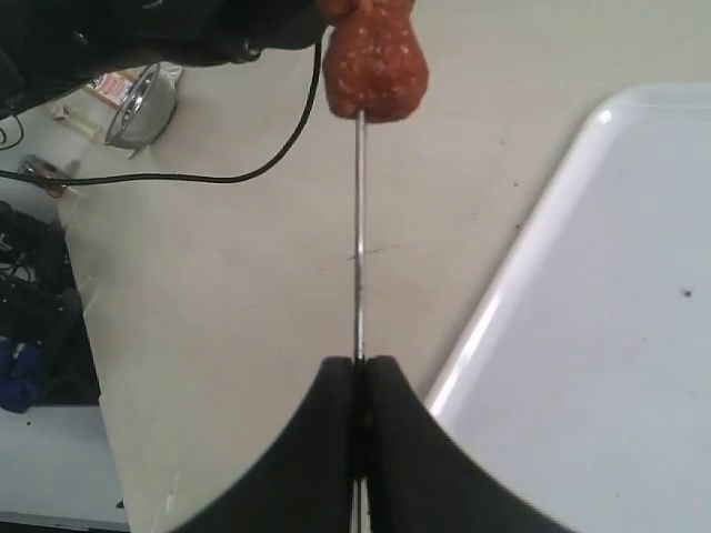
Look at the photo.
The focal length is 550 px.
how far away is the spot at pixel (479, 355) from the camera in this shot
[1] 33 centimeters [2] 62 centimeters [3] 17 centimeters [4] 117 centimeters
1
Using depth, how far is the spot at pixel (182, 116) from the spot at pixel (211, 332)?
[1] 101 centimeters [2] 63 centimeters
2
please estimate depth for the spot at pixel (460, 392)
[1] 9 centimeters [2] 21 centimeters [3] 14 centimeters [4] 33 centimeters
4
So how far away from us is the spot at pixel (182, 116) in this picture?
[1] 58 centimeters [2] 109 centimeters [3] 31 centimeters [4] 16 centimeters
2
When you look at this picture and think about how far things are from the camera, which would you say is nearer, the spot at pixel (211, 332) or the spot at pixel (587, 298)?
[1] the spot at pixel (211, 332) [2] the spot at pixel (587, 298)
2
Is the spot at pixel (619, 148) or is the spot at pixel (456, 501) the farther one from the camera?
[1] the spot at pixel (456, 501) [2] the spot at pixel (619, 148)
2
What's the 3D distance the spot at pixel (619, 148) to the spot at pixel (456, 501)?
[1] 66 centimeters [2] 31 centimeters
2
